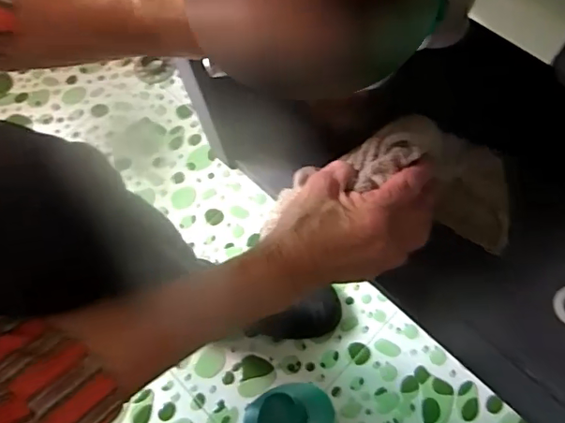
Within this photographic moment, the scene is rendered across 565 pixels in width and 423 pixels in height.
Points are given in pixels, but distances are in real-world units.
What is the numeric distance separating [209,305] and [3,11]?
19.5 centimetres

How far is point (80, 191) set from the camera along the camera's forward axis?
1.210 ft

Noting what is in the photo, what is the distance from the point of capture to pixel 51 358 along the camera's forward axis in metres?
0.30

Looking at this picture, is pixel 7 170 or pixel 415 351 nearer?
pixel 7 170

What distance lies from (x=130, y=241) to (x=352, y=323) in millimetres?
420

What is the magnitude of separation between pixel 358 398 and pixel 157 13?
54.6 cm

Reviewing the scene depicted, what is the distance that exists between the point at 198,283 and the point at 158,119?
2.053 feet

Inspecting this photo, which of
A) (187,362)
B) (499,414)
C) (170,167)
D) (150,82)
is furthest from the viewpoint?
(150,82)

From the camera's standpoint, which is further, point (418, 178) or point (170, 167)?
point (170, 167)

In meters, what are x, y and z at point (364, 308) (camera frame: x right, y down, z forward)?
(0.115, 0.136, 0.727)

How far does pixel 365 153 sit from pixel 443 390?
40.4cm

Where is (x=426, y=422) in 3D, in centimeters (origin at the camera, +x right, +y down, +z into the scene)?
(18.3, 26.8, 65.2)

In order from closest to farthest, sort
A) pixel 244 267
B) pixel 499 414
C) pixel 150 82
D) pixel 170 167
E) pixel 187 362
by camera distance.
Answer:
pixel 244 267 < pixel 499 414 < pixel 187 362 < pixel 170 167 < pixel 150 82

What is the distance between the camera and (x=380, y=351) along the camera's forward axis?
699 mm

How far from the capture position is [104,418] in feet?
1.02

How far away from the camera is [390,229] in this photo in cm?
38.0

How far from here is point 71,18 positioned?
0.29 m

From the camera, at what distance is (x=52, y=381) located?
0.30 m

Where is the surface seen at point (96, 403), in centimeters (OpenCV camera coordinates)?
(-10.6, 11.0, 30.6)

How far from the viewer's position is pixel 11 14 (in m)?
0.28

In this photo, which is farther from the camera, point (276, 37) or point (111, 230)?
point (111, 230)

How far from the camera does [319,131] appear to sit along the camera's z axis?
0.55 m

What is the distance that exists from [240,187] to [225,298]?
0.50 meters
